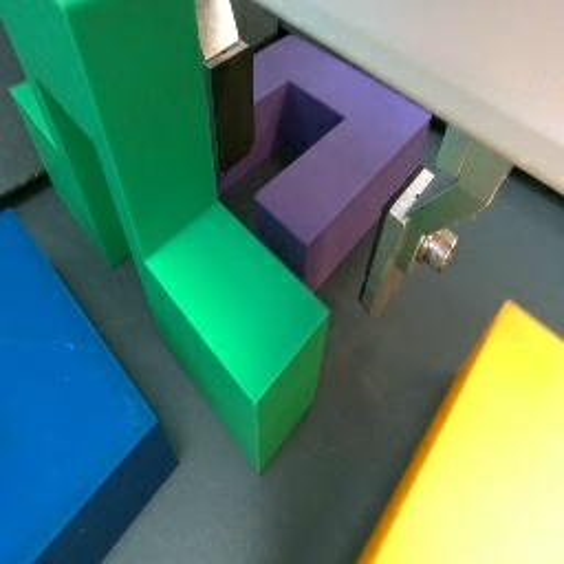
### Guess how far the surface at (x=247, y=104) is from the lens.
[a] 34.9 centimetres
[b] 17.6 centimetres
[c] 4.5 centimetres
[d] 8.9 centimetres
b

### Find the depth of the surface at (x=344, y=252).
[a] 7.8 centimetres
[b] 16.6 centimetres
b

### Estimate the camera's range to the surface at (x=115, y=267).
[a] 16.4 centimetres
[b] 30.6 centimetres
a

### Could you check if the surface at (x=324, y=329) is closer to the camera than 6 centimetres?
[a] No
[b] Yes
a

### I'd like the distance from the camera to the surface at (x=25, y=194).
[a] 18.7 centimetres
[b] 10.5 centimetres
a

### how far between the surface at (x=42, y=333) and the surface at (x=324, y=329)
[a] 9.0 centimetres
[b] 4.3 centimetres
a

